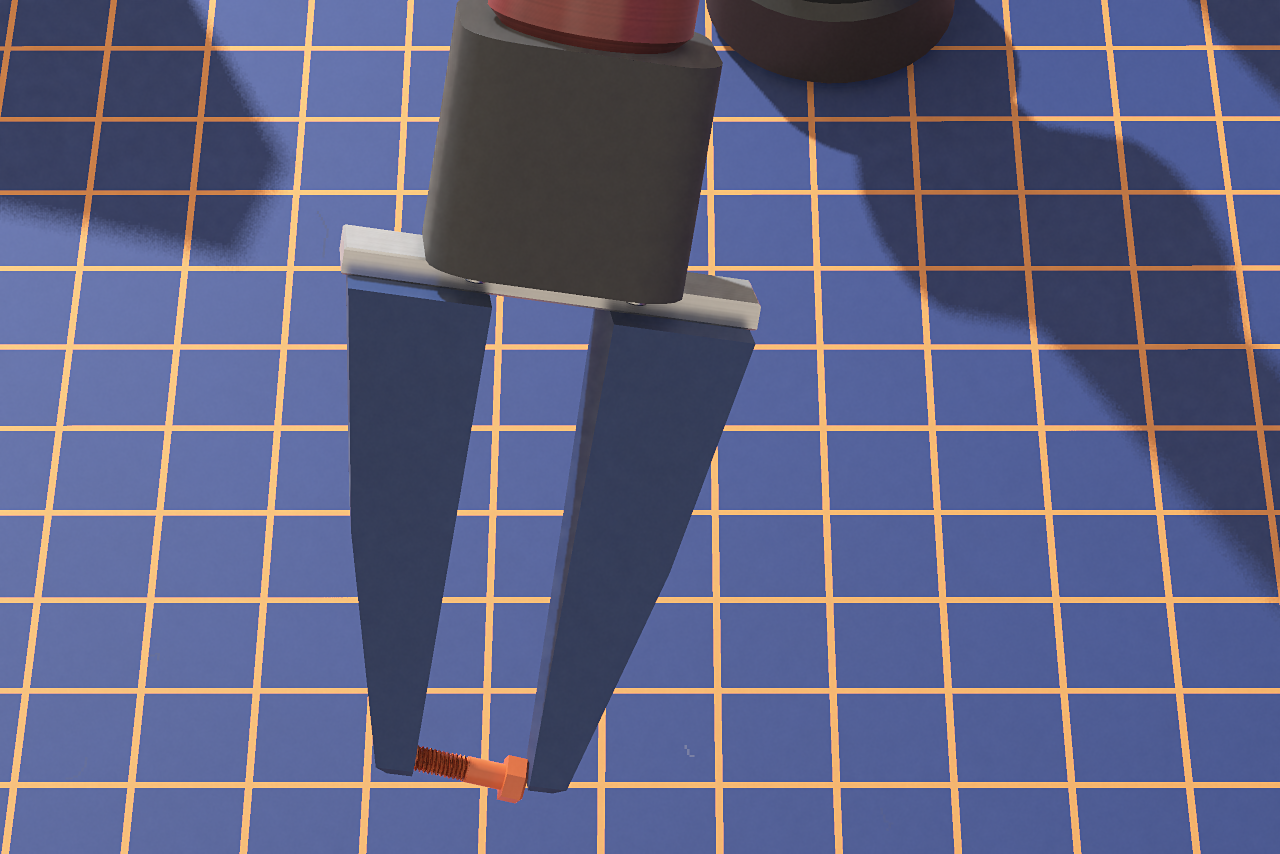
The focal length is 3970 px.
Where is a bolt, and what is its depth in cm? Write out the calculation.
Position in the image: (477, 771)
Edge pixels: (415, 759), (526, 782)
Size in the image = √((526 − 415)² + (782 − 759)²) = 113 px
True size ≈ 2.5 cm
Distance from the camera = focal length × true size ÷ size in the image = 3970 × 2.5 ÷ 113 = 87.8 cm
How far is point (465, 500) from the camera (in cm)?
117.0
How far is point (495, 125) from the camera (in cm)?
81.5
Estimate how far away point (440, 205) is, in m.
0.826
